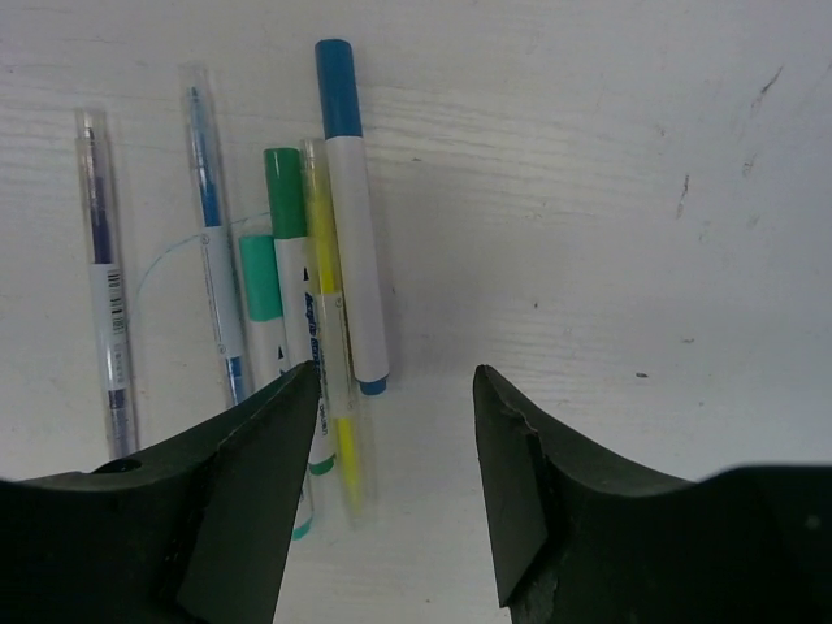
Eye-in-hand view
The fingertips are 4.6 cm off the table.
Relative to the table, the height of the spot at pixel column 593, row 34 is 0.0 cm.
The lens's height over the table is 18.7 cm.
